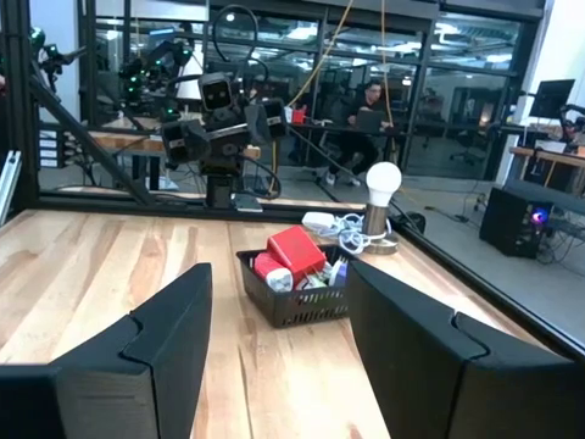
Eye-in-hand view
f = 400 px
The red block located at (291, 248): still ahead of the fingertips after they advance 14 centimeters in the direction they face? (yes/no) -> Yes.
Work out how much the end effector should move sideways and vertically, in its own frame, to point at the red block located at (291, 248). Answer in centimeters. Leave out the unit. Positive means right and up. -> (3.5, -13.5)
